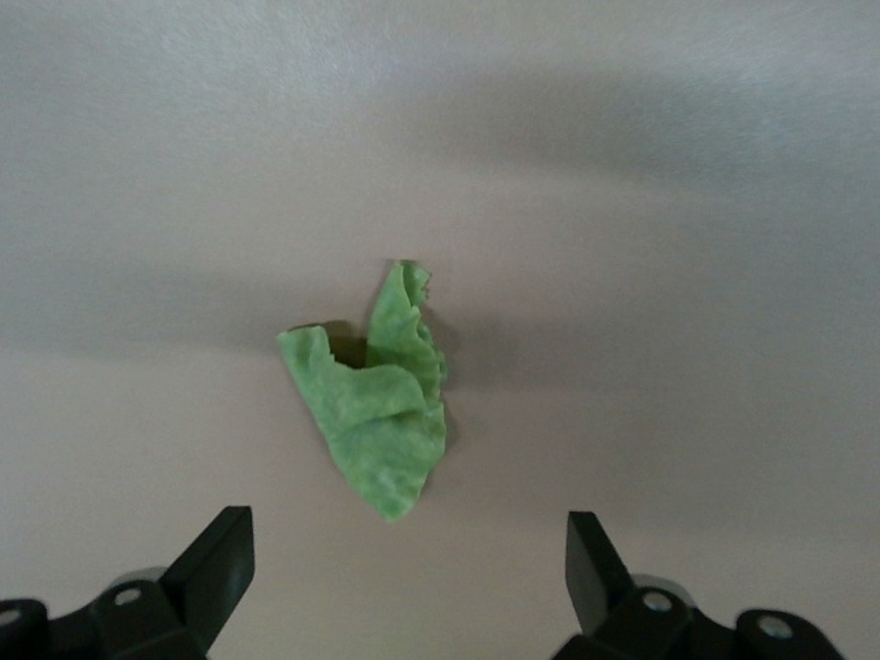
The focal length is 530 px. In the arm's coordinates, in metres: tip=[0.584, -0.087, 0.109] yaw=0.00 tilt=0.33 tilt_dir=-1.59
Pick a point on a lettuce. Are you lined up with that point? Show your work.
Lettuce: at (374, 399)
Going straight down, the gripper lands at: (421, 401)
Error right in the image ≈ -0.021 m
Error up in the image ≈ 0.002 m
Image right, in the arm's axes = (cos(yaw), sin(yaw)) = (cos(0.00), sin(0.00)) = (1.000, 0.000)
Image up, in the arm's axes = (-sin(yaw), cos(yaw)) = (0.000, 1.000)
Move = error right * image right + error up * image up = -0.021 * (1.000, 0.000) + 0.002 * (0.000, 1.000) = (-0.021, 0.002) m
Target = tip + move = (0.584, -0.087) + (-0.021, 0.002) = (0.563, -0.085) m
Distance to move = sqrt((-0.021)^2 + 0.002^2) = 0.021 m
Lined up (within 0.02 m)? 0.021 >= 0.02, so no
